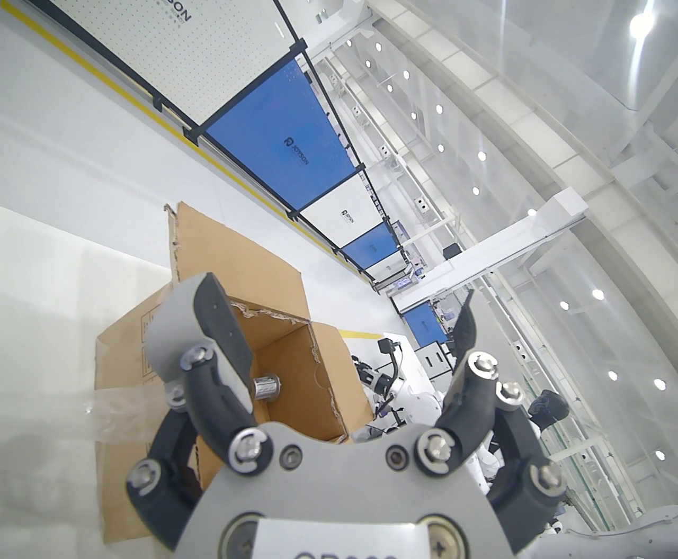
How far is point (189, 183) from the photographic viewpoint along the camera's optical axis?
5.751 feet

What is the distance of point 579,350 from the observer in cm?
789.0

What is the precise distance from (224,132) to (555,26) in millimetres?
7222

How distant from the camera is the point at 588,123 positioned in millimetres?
5461

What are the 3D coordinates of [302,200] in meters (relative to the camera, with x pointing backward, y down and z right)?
(-3.389, -1.078, -0.569)

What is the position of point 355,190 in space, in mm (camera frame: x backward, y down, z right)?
(-3565, -1266, 158)

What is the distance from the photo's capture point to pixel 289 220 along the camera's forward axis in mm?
3385

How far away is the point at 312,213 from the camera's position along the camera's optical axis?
11.964 feet

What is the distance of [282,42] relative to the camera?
1.780 meters

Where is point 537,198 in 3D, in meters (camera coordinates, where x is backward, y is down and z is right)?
(-7.344, -2.467, 5.786)

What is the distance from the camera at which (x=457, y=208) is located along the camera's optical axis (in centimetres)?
892.8

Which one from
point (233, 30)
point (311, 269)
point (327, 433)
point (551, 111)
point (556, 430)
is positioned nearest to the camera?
point (327, 433)

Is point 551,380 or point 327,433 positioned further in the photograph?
point 551,380

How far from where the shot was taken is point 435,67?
764.1 cm

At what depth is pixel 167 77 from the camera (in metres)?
1.699

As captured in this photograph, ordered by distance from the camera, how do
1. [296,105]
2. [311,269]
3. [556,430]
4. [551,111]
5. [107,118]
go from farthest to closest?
[556,430]
[551,111]
[311,269]
[296,105]
[107,118]

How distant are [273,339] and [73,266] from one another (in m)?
0.344

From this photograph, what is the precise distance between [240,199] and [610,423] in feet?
35.766

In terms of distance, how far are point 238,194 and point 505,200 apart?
8545mm

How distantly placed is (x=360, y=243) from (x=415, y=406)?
439.6cm

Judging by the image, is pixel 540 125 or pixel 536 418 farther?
pixel 540 125

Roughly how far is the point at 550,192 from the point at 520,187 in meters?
0.892

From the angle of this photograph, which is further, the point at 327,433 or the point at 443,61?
the point at 443,61
